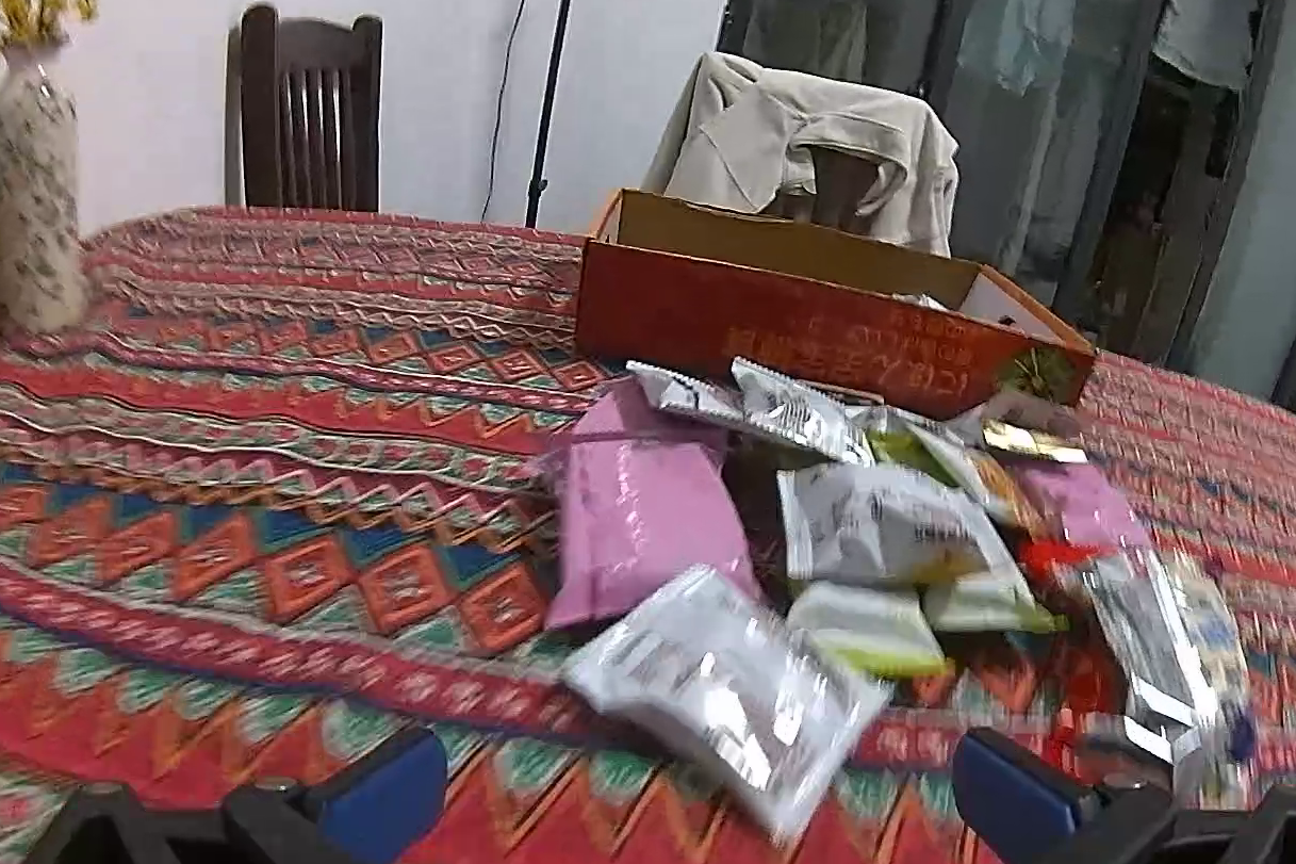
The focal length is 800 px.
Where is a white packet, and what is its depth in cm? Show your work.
Position in the image: (725, 694)
Edges: (625, 616), (839, 775)
Size in the image = √((839 - 625)² + (775 - 616)²) = 267 px
Physical size ≈ 7.6 cm
Depth = focal length × physical size / size in the image = 800 × 7.6 / 267 = 22.8 cm
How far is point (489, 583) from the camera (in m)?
0.254
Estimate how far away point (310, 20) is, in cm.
73.1
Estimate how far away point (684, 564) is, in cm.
25.0
